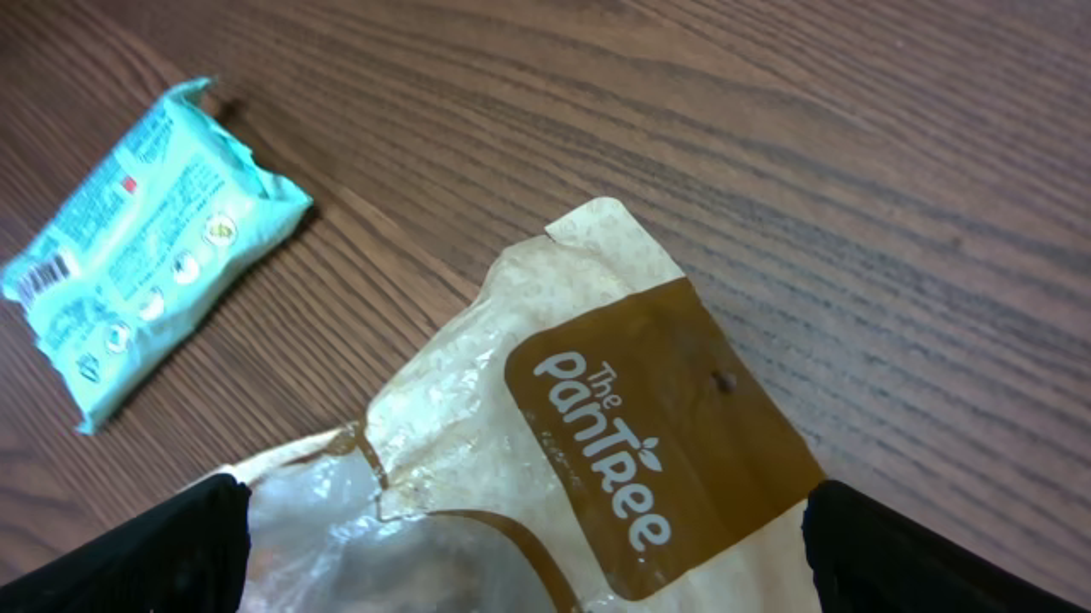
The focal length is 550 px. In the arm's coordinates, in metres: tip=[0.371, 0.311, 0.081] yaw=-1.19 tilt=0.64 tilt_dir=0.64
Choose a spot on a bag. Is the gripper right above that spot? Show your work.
Bag: at (631, 428)
Going straight down, the gripper lands at: (568, 480)
Error right in the picture ≈ 0.015 m
Error up in the picture ≈ 0.012 m
Picture right, in the arm's axes = (cos(yaw), sin(yaw)) = (cos(-1.19), sin(-1.19)) = (0.372, -0.928)
Picture up, in the arm's axes = (-sin(yaw), cos(yaw)) = (0.928, 0.372)
Move = error right × picture right + error up × picture up = 0.015 × (0.372, -0.928) + 0.012 × (0.928, 0.372) = (0.017, -0.009) m
New position = tip + move = (0.371, 0.311) + (0.017, -0.009) = (0.388, 0.302) m
Length of the move = √(0.017² + (-0.009)²) = 0.019 m
Lined up (within 0.02 m)? 0.019 < 0.02, so yes
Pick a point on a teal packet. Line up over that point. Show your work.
Teal packet: at (145, 247)
Going straight down, the gripper lands at: (568, 480)
Error right in the picture ≈ -0.162 m
Error up in the picture ≈ 0.074 m
Picture right, in the arm's axes = (cos(yaw), sin(yaw)) = (cos(-1.19), sin(-1.19)) = (0.372, -0.928)
Picture up, in the arm's axes = (-sin(yaw), cos(yaw)) = (0.928, 0.372)
Move = error right × picture right + error up × picture up = -0.162 × (0.372, -0.928) + 0.074 × (0.928, 0.372) = (0.008, 0.178) m
New position = tip + move = (0.371, 0.311) + (0.008, 0.178) = (0.379, 0.489) m
Length of the move = √(0.008² + 0.178²) = 0.178 m
Lined up before moving (within 0.02 m)? 0.178 ≥ 0.02, so no
